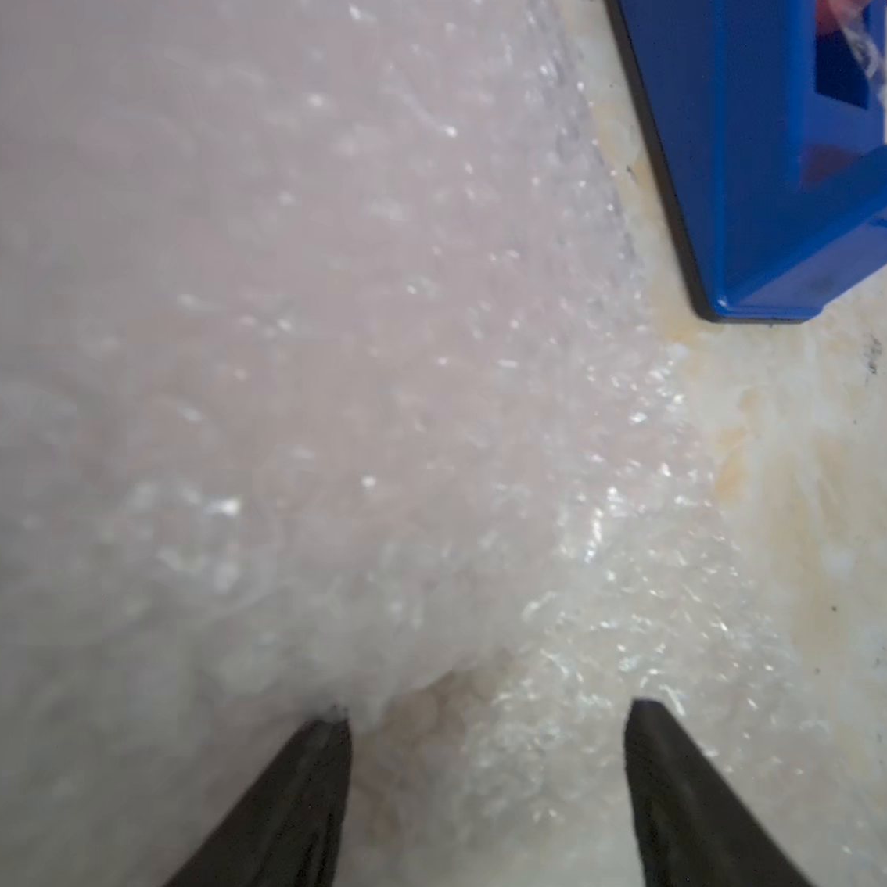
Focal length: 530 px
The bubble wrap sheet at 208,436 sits 3.0 in from the gripper's fingertips.
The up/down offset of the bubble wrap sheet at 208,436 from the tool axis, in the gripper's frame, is 1.5 in up.
